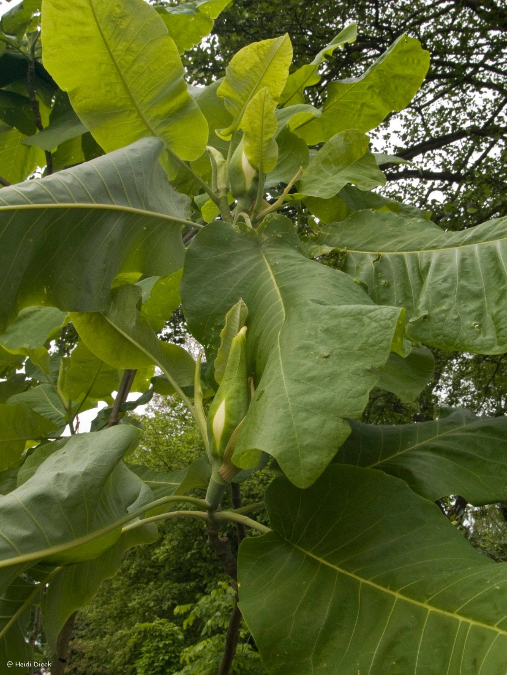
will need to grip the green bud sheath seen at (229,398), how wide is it around 3.0 cm
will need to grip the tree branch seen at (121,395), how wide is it around 1.7 cm
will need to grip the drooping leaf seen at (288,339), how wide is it around 16.5 cm
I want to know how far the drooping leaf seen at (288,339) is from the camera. around 70.1 cm
